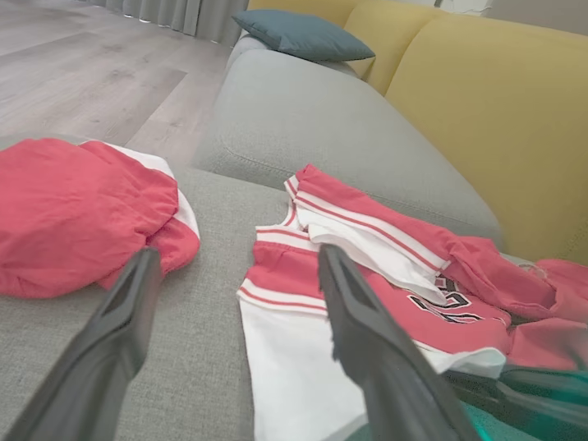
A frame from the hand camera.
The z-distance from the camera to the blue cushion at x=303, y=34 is 163.3 cm.
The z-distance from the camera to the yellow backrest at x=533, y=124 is 83.4 cm.
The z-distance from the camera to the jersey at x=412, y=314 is 32.0 cm.
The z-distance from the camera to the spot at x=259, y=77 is 104.9 cm.
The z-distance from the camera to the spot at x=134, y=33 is 275.1 cm.
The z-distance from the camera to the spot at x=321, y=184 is 41.4 cm.
